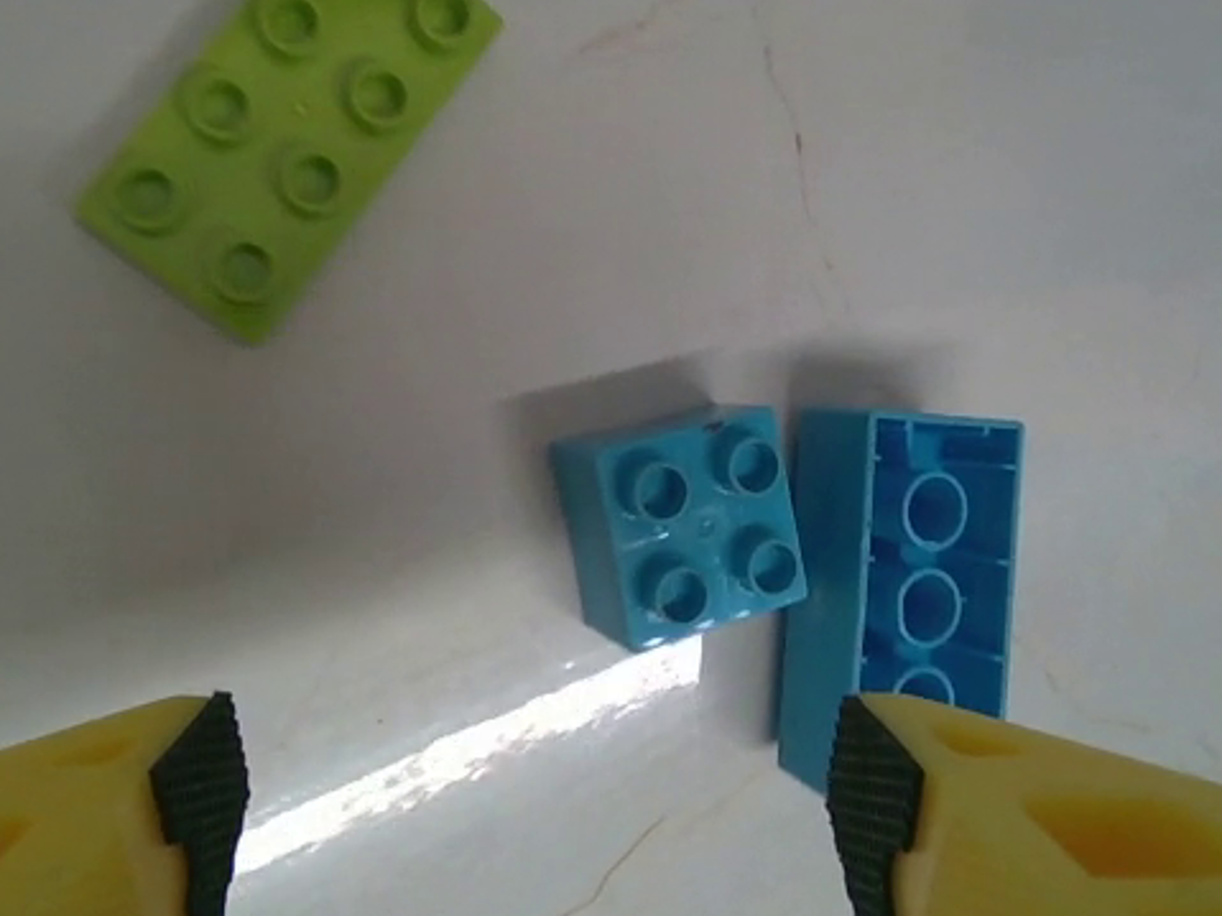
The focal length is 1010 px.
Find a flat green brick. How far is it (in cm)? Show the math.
Pixel: (292, 113)
Endpoints: (204, 44), (379, 189)
Size in the image = √((379 - 204)² + (189 - 44)²) = 227 px
True size ≈ 3.1 cm
Depth = focal length × true size / size in the image = 1010 × 3.1 / 227 = 13.8 cm
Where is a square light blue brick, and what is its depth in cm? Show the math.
Pixel: (682, 526)
Endpoints: (572, 551), (789, 505)
Size in the image = √((789 - 572)² + (551 - 505)²) = 222 px
True size ≈ 3.5 cm
Depth = focal length × true size / size in the image = 1010 × 3.5 / 222 = 15.9 cm
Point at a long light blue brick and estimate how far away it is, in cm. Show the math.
Pixel: (906, 577)
Endpoints: (807, 597), (1010, 611)
Size in the image = √((1010 - 807)² + (611 - 597)²) = 203 px
True size ≈ 3.4 cm
Depth = focal length × true size / size in the image = 1010 × 3.4 / 203 = 16.9 cm
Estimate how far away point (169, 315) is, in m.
0.147
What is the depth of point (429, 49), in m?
0.149
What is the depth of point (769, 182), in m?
0.179
